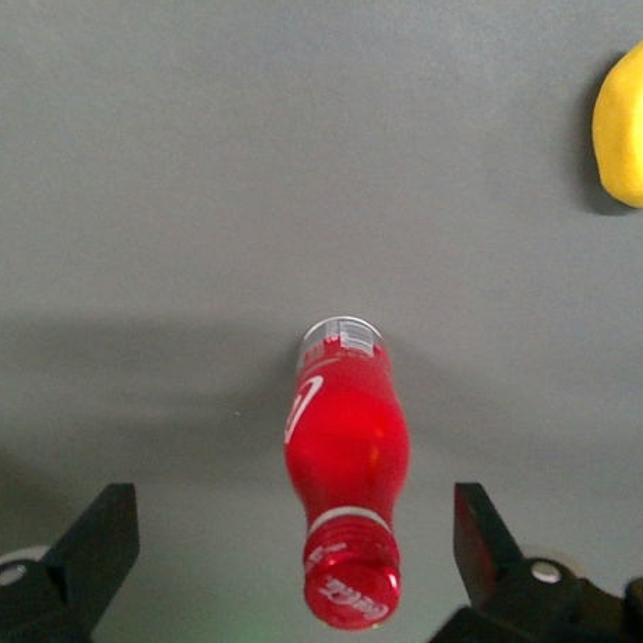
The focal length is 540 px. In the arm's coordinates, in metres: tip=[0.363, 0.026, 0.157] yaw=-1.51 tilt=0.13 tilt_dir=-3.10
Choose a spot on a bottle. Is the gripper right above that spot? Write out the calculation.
Bottle: pixel (346, 442)
Where the gripper would land: (297, 420)
Gap right in the picture ~ 0.018 m
Gap up in the picture ~ 0.000 m
Picture right, in the arm's axes = (cos(yaw), sin(yaw)) = (cos(-1.51), sin(-1.51)) = (0.061, -0.998)
Picture up, in the arm's axes = (-sin(yaw), cos(yaw)) = (0.998, 0.061)
Move = gap right * picture right + gap up * picture up = 0.018 * (0.061, -0.998) + 0.000 * (0.998, 0.061) = (0.001, -0.018) m
Goal = tip + move = (0.363, 0.026) + (0.001, -0.018) = (0.364, 0.008) m
Length of the move = sqrt(0.001**2 + (-0.018)**2) = 0.018 m
Lined up (within 0.02 m)? 0.018 < 0.02, so yes
